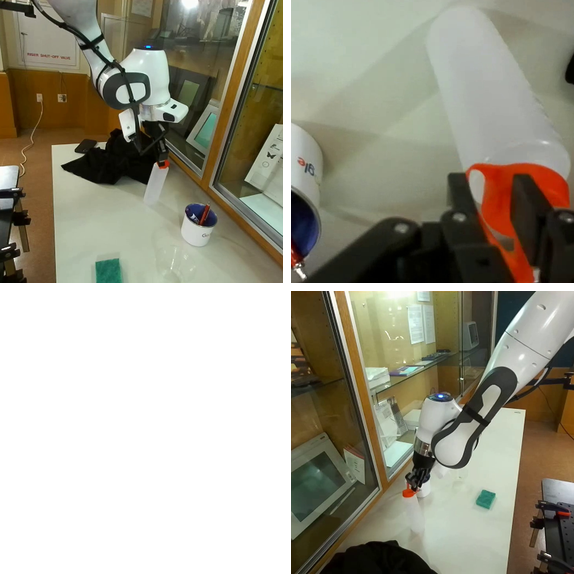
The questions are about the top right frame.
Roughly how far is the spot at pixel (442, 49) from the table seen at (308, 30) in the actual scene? about 110mm
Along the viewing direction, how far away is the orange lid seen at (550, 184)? about 173mm
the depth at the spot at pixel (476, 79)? about 220mm
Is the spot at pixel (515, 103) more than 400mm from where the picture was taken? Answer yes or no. no
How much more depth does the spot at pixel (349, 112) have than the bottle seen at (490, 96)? about 139mm
